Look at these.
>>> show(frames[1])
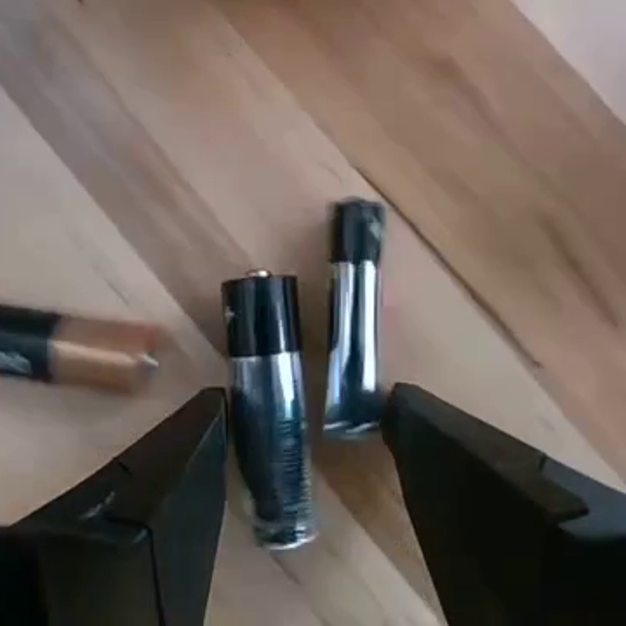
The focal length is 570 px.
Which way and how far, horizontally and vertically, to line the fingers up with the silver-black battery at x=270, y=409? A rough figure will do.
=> 0.01 m left; 0.01 m up
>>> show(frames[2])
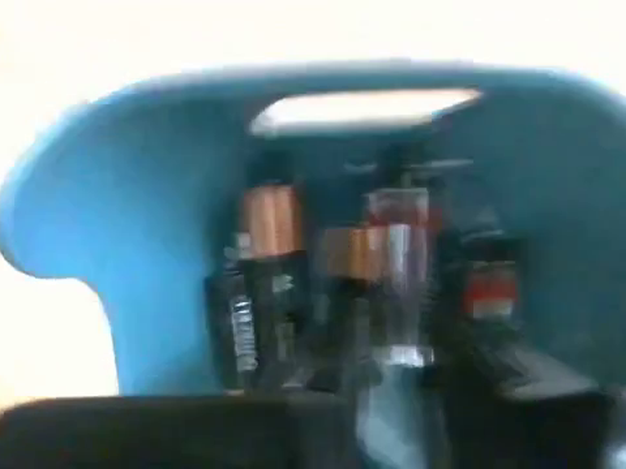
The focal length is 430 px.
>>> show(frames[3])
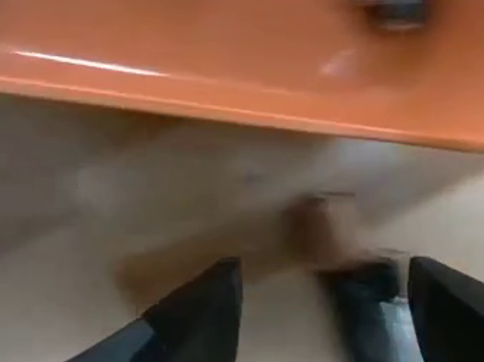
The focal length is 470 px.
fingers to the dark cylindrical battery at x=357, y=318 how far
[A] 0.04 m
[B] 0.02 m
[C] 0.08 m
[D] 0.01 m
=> B
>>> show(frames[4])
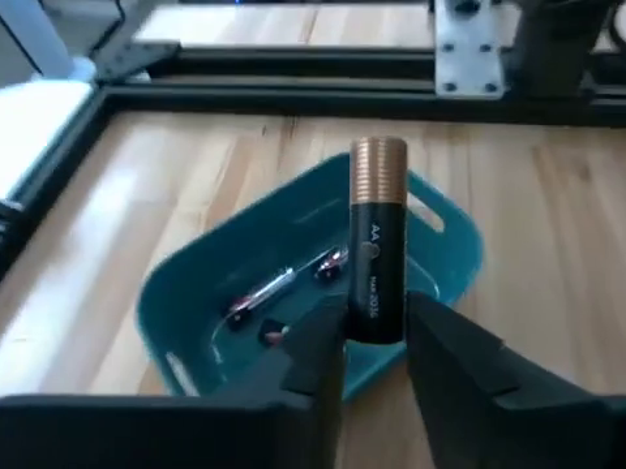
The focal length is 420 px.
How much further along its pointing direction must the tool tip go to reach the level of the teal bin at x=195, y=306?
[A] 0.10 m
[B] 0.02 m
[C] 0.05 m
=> A
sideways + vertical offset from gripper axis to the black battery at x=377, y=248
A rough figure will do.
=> 0.00 m left; 0.02 m up
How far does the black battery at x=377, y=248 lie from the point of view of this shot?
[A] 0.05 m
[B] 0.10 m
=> B
